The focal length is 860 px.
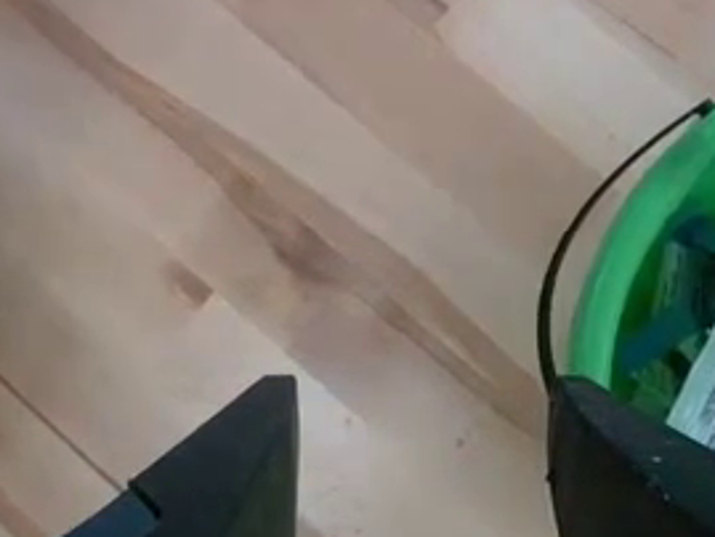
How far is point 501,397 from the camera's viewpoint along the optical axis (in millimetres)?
331

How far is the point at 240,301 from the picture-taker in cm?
34.5

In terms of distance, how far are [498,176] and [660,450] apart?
0.260 meters

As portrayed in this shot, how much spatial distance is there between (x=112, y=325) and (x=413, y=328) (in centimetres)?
12.1

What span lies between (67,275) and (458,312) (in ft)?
0.521

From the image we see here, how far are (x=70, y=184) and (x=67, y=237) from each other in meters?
0.022

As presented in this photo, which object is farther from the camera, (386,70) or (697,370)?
(386,70)

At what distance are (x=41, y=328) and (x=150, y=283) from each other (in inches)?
1.96

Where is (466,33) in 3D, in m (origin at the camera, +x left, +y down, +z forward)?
(-0.043, -0.092, 0.339)

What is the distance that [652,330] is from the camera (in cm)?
29.5

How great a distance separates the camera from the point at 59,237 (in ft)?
1.165

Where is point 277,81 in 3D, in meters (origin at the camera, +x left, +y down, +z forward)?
(0.032, -0.075, 0.347)

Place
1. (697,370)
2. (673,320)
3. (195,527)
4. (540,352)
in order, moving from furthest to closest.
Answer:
(540,352) > (673,320) > (697,370) > (195,527)

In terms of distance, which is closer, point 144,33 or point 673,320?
point 673,320

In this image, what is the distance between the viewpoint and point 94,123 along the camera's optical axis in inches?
13.99

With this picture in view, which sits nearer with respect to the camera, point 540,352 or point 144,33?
point 540,352

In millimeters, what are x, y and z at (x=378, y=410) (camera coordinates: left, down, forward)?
(-8, 55, 337)

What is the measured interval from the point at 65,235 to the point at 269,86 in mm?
103

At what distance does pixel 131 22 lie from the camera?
355 millimetres

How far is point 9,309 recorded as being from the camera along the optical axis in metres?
0.356

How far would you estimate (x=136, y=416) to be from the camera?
0.348 metres

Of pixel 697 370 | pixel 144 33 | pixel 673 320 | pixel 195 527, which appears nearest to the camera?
pixel 195 527

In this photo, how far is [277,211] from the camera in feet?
1.132
